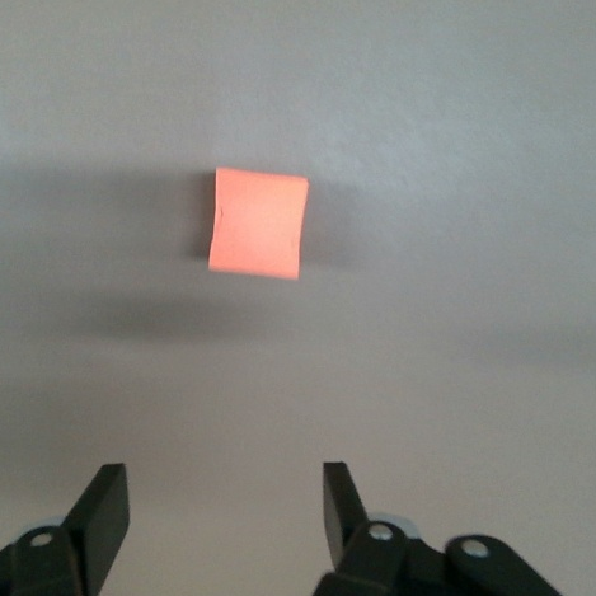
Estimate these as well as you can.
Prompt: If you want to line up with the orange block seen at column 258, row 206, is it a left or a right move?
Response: Right.

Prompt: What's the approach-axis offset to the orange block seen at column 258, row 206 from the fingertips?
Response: 17.2 centimeters.

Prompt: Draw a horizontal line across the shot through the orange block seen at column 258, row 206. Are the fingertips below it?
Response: Yes.

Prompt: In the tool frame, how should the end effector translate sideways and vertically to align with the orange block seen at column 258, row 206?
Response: 1.3 centimeters right and 10.5 centimeters up.

